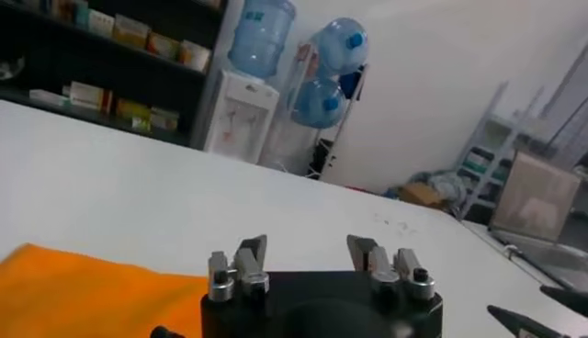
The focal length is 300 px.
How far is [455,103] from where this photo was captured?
2329 mm

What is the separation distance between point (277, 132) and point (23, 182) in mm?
1734

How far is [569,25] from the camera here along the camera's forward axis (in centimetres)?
229.9

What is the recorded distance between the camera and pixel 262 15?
1.418 metres

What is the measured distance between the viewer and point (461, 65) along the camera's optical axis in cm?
219.9

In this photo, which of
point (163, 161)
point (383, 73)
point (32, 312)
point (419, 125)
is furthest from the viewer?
point (419, 125)

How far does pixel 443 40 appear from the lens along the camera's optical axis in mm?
2080

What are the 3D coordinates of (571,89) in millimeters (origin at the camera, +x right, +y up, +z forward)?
(2213, 661, 2405)

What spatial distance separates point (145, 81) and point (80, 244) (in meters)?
1.611

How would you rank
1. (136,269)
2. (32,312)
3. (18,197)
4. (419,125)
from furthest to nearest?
(419,125) → (18,197) → (136,269) → (32,312)

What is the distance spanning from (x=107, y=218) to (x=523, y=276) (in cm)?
81.2

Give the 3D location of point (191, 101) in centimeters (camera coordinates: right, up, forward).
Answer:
(-61.8, 41.3, 176.9)

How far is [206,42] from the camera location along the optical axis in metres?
1.676

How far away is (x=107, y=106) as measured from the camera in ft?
5.222

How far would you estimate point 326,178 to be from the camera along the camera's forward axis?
7.573 feet

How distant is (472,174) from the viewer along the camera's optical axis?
99.27 inches

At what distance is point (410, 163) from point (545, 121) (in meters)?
1.231

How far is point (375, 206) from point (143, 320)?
0.578 m

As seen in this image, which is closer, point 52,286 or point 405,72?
point 52,286

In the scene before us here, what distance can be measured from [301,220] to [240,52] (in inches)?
49.19

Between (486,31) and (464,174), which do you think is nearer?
(486,31)

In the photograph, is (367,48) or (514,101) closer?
(367,48)

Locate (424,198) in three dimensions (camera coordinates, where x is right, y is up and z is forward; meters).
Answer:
(0.956, -0.203, 2.263)
